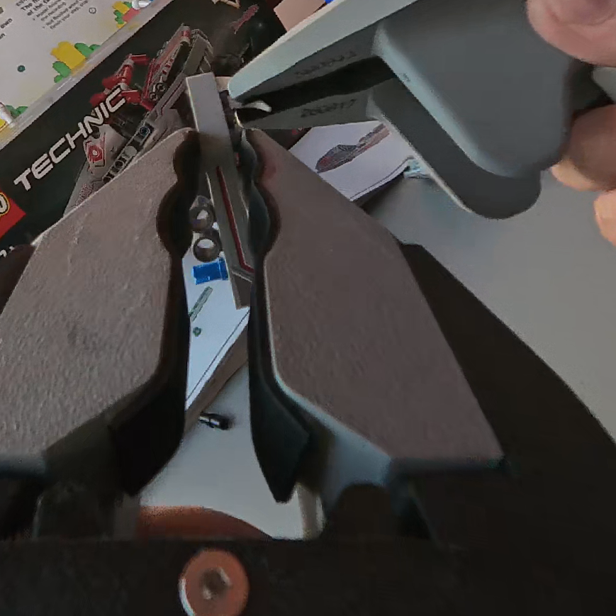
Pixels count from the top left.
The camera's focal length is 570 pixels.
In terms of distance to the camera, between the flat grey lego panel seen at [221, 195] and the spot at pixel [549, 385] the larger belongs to the flat grey lego panel seen at [221, 195].
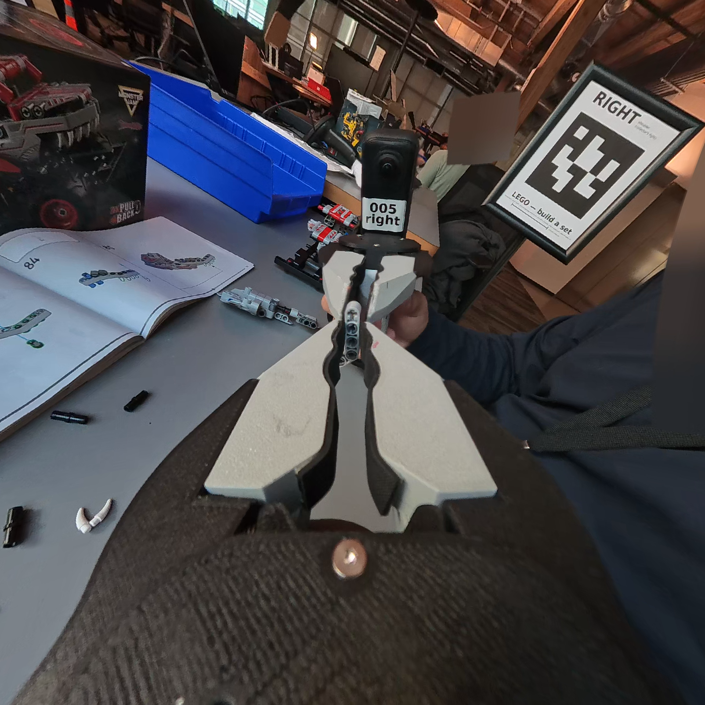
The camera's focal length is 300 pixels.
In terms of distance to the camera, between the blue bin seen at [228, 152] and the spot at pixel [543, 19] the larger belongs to the spot at pixel [543, 19].
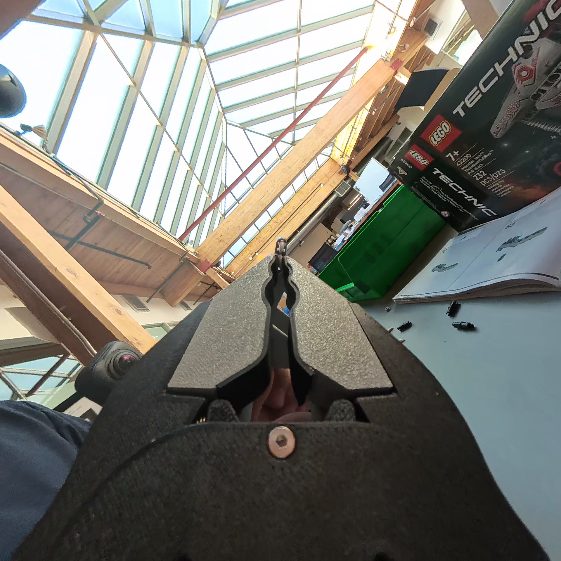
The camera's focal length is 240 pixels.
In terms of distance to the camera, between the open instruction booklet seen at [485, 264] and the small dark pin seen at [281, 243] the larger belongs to the open instruction booklet.
